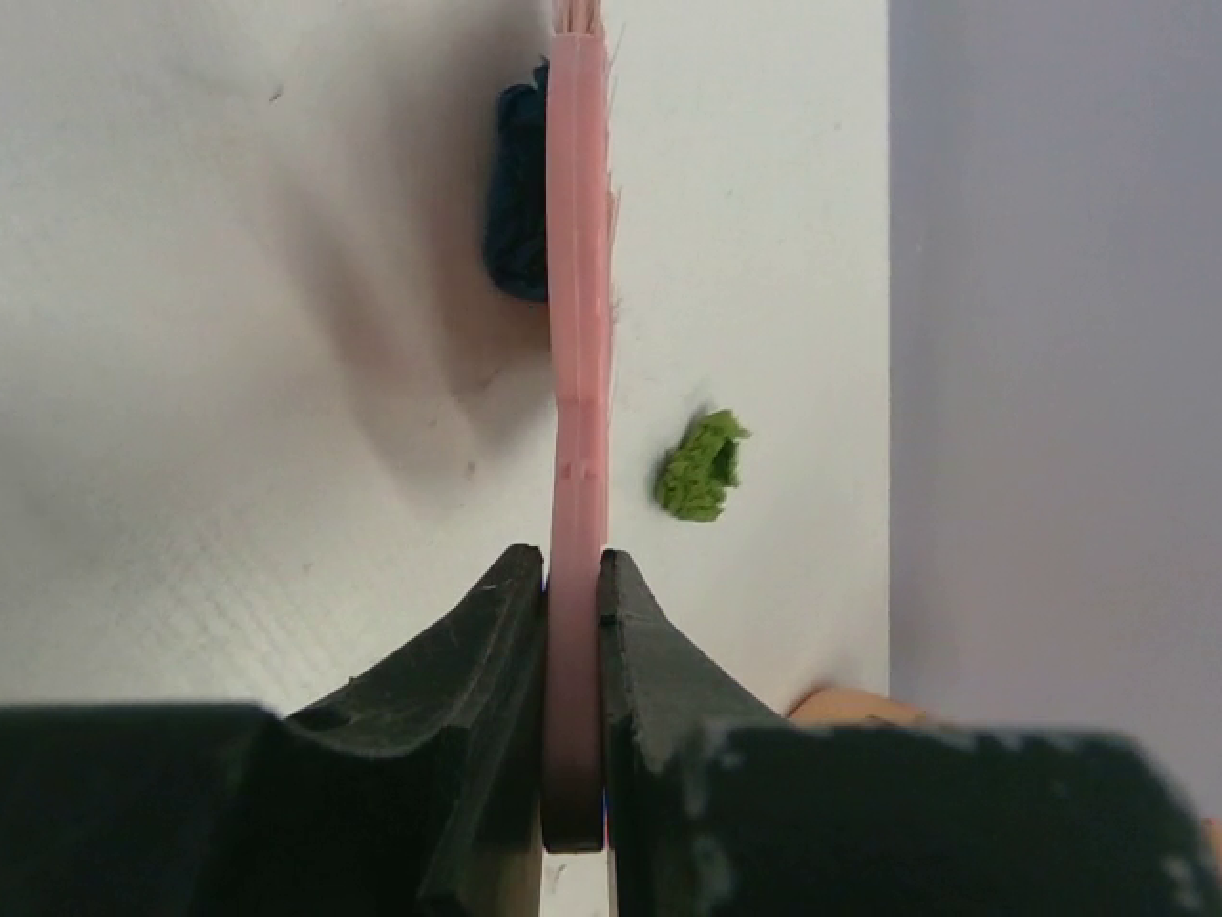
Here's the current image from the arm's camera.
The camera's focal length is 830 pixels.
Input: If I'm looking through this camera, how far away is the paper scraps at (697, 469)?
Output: Approx. 0.338 m
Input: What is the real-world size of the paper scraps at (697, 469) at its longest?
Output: Approx. 0.048 m
